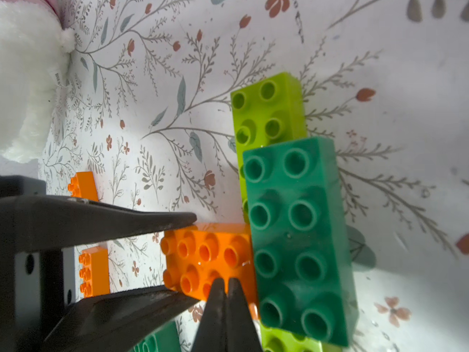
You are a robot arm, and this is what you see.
Input: Tell me whether the orange brick at (206, 255) sits left of the fingers.
Output: yes
Input: whats the distance gripper tips -> the dark green brick at (295, 236)
[cm] A rough figure will do.
Output: Looks like 4 centimetres.
Input: depth of the orange brick at (206, 255)
[cm] A rough figure will do.
Output: 11 centimetres.
